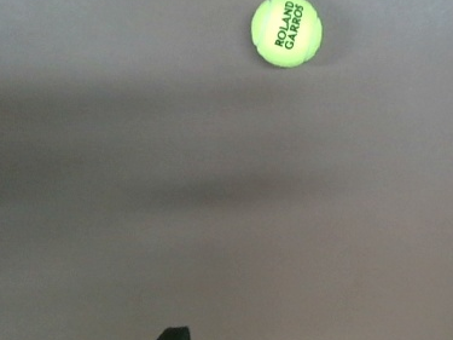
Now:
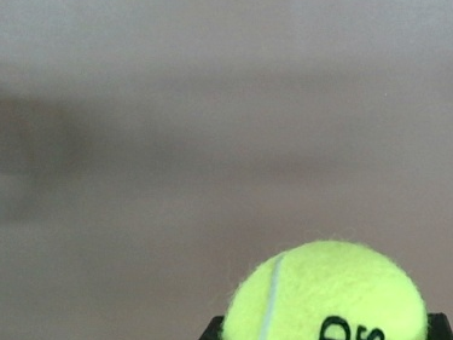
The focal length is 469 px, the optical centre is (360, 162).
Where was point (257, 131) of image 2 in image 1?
[263, 139]
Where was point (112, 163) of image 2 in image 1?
[90, 188]
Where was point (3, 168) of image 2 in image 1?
out of view
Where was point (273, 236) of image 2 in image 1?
[286, 261]
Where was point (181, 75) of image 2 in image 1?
[169, 78]
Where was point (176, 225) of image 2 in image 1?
[171, 256]
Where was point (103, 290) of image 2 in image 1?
[86, 338]
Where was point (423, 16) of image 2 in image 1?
out of view
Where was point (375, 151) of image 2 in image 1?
[401, 155]
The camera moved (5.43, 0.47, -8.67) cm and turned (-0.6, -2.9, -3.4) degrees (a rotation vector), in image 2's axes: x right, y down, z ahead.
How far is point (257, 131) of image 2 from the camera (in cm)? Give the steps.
Same point in image 1: (263, 139)
Lens distortion: small
Without the rotation = (263, 139) rotated by (0.6, 2.9, 3.4) degrees = (289, 129)
Disparity in x = 289 - 257 = 32 px
Pixels from centre = 289 - 360 = -71 px
Depth = (focal length * move right - pixels from centre * move ahead) / disparity = (469 * 5.43 - (-71) * (-8.67)) / 32 = (2546.67 - 615.57) / 32 = 1931.1 / 32 = 60.3 cm
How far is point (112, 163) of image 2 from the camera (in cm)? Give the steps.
Same point in image 1: (90, 188)
Lens distortion: small
Without the rotation = (90, 188) rotated by (0.6, 2.9, 3.4) degrees = (120, 168)
Disparity in x = 120 - 112 = 8 px, too small to triangulate
Estimated depth ≈ 63.0 cm
